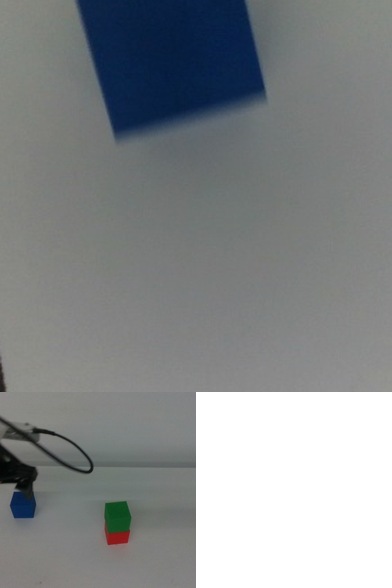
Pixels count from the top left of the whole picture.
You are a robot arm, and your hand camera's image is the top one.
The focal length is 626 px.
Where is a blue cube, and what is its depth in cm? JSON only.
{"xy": [168, 46], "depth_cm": 18.9}
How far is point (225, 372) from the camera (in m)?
0.27
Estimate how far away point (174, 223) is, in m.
0.25
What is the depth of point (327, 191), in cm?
25.6
